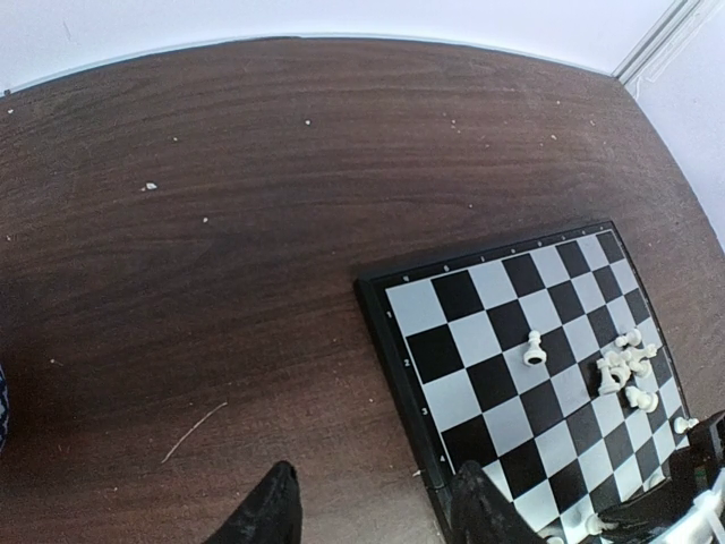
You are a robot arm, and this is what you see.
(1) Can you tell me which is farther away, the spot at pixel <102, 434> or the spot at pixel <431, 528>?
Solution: The spot at pixel <431, 528>.
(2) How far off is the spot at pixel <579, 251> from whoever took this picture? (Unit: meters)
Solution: 0.304 meters.
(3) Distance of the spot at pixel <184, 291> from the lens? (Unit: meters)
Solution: 0.224 meters.
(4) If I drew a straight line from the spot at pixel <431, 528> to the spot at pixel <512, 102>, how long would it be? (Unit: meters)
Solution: 0.429 meters.
